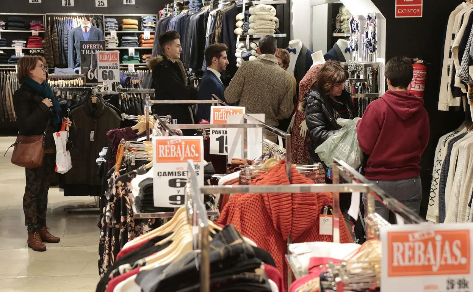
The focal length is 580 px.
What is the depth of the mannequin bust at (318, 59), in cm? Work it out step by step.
Endpoints: (310, 66), (325, 61)
Real span ≈ 14.9 cm
Apparent span = √((325 − 310)² + (66 − 61)²) = 16 px
Depth = focal length × real span ÷ apparent span = 580 × 14.9 ÷ 16 = 540.1 cm
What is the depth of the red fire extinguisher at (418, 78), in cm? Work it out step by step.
Endpoints: (420, 59), (415, 96)
Real span ≈ 30.5 cm
Apparent span = √((420 − 415)² + (96 − 59)²) = 37 px
Depth = focal length × real span ÷ apparent span = 580 × 30.5 ÷ 37 = 478.1 cm
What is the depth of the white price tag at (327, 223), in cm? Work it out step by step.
Endpoints: (326, 214), (326, 235)
Real span ≈ 8.4 cm
Apparent span = 235 − 214 = 21 px
Depth = focal length × real span ÷ apparent span = 580 × 8.4 ÷ 21 = 232.0 cm
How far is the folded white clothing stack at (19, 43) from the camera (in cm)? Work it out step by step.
Endpoints: (11, 43), (26, 43)
Real span ≈ 29.8 cm
Apparent span = 26 − 11 = 15 px
Depth = focal length × real span ÷ apparent span = 580 × 29.8 ÷ 15 = 1152.3 cm
